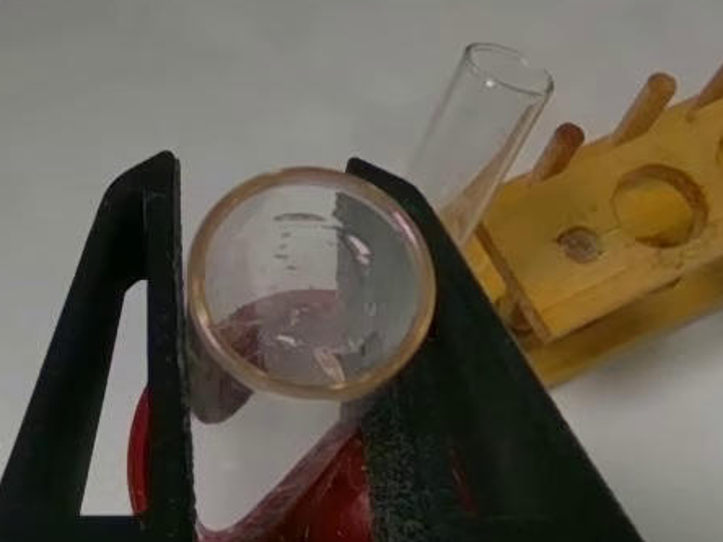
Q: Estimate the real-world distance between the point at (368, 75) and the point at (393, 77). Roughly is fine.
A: 8mm
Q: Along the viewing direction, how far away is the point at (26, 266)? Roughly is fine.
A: 334mm
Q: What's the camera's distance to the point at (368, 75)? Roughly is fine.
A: 372mm
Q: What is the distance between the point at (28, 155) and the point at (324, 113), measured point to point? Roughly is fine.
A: 103mm
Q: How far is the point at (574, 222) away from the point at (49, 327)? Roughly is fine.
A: 166mm
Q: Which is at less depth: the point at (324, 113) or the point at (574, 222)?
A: the point at (574, 222)
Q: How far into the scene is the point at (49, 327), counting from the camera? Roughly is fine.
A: 327mm
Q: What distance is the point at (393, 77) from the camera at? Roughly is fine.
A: 373mm
